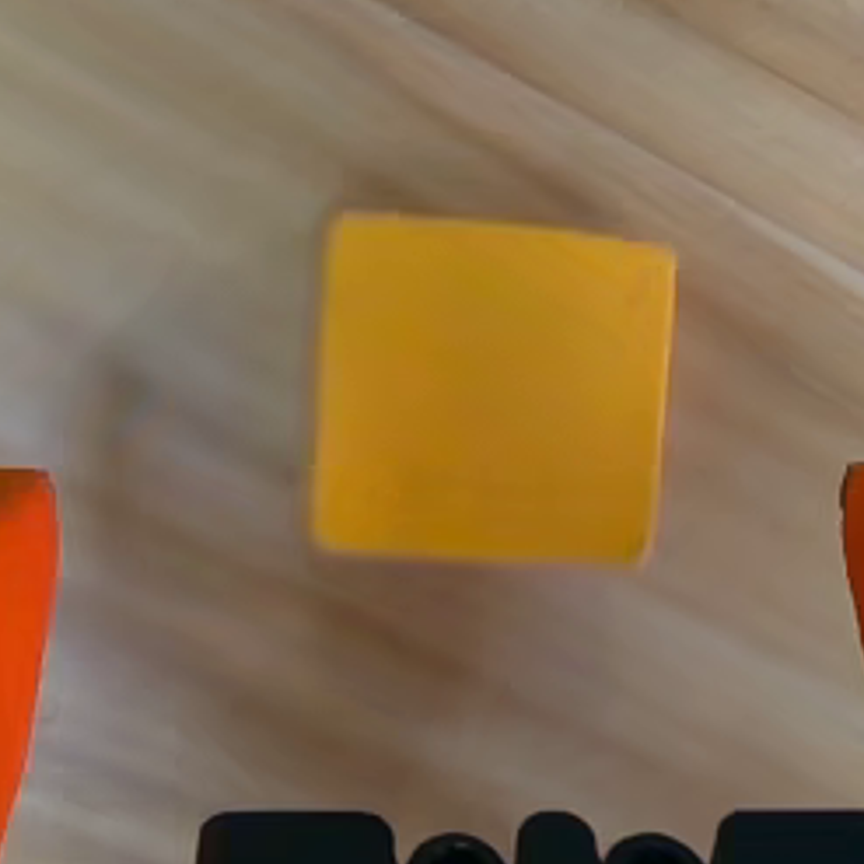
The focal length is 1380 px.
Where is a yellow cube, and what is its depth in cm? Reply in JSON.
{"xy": [494, 355], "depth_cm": 15.6}
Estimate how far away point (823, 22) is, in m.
0.195
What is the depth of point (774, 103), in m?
0.195
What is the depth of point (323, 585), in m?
0.198
